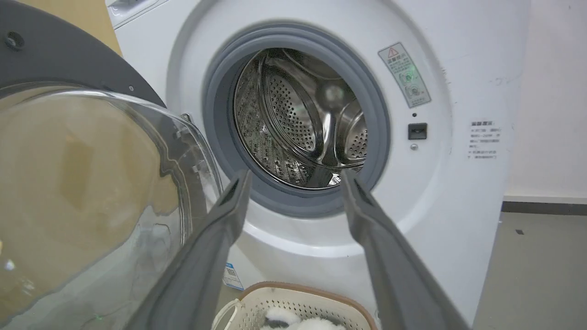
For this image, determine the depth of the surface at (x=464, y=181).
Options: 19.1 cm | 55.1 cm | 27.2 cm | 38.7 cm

27.2 cm

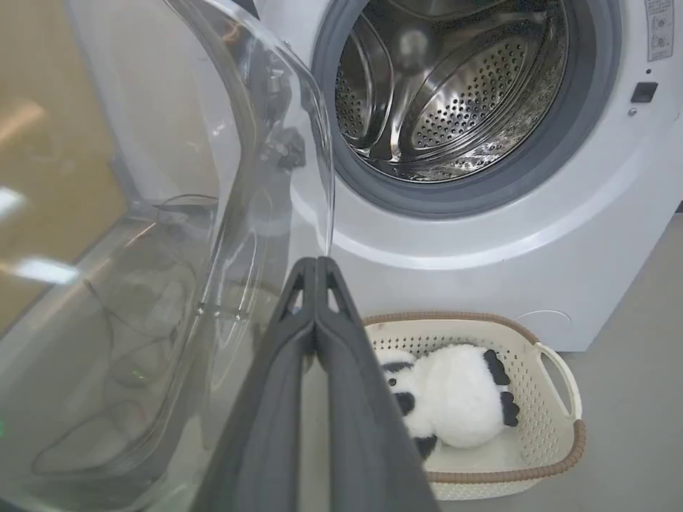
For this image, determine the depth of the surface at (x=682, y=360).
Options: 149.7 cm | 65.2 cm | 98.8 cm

65.2 cm

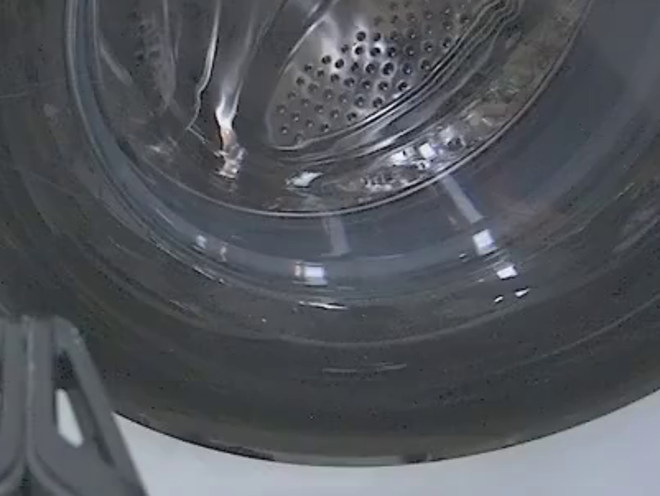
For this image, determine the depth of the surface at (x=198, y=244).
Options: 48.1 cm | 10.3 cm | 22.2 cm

48.1 cm

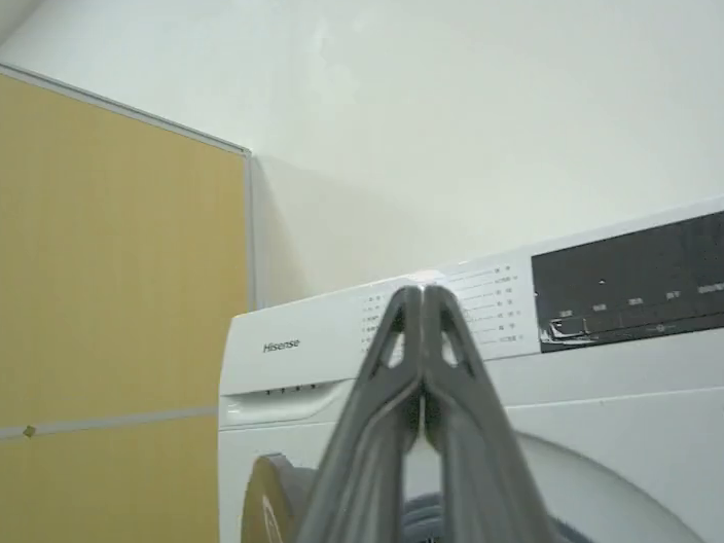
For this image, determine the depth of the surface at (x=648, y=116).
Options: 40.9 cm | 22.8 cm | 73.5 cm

73.5 cm

